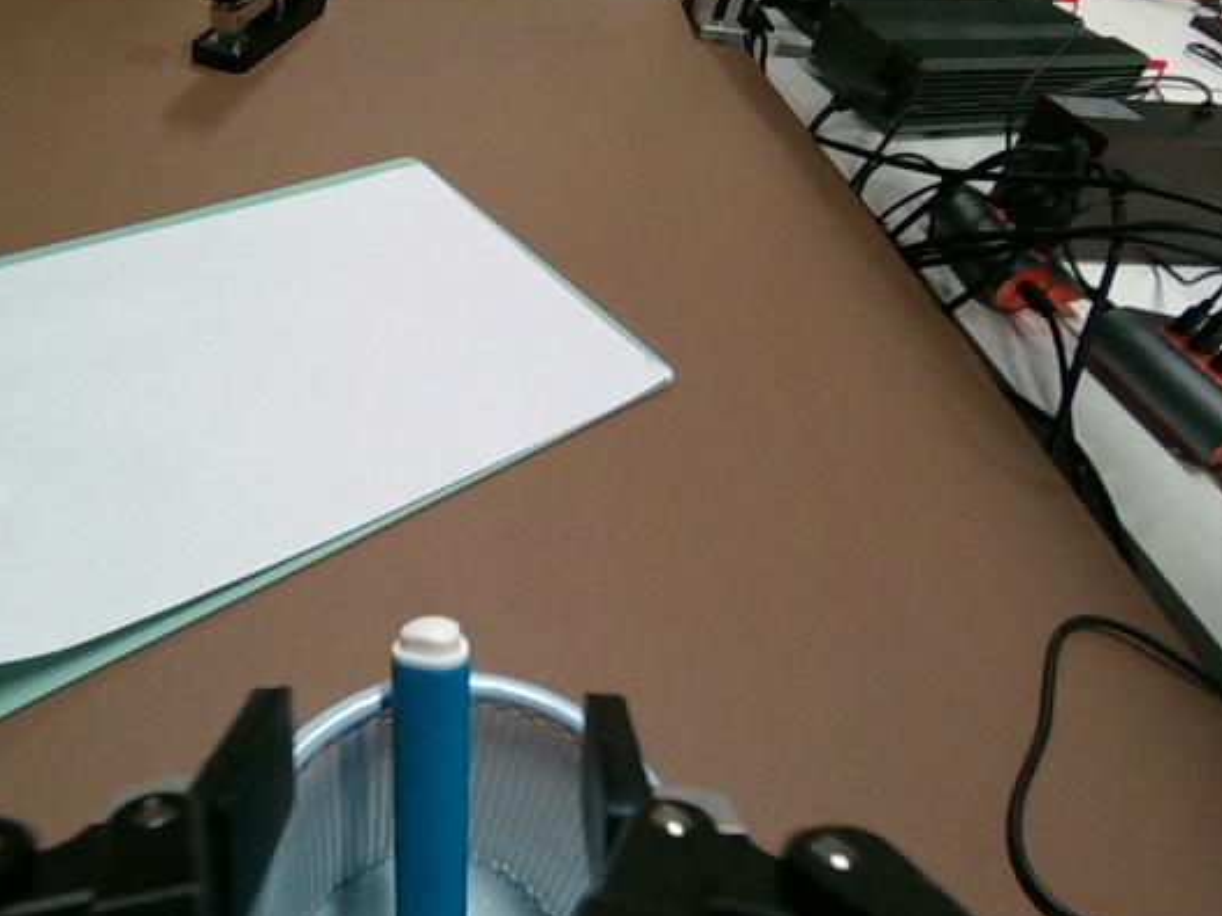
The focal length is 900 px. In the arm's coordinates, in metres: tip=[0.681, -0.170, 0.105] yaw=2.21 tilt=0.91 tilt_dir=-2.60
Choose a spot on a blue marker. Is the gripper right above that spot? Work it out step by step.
Blue marker: pixel (432, 652)
Where the gripper would land: (441, 747)
Error right in the image ≈ -0.003 m
Error up in the image ≈ 0.012 m
Image right, in the arm's axes = (cos(yaw), sin(yaw)) = (cos(2.21), sin(2.21)) = (-0.597, 0.803)
Image up, in the arm's axes = (-sin(yaw), cos(yaw)) = (-0.803, -0.597)
Move = error right × image right + error up × image up = -0.003 × (-0.597, 0.803) + 0.012 × (-0.803, -0.597) = (-0.008, -0.010) m
Target = tip + move = (0.681, -0.170) + (-0.008, -0.010) = (0.673, -0.180) m
Distance to move = √((-0.008)² + (-0.010)²) = 0.013 m
Lined up (within 0.02 m)? 0.013 < 0.02, so yes
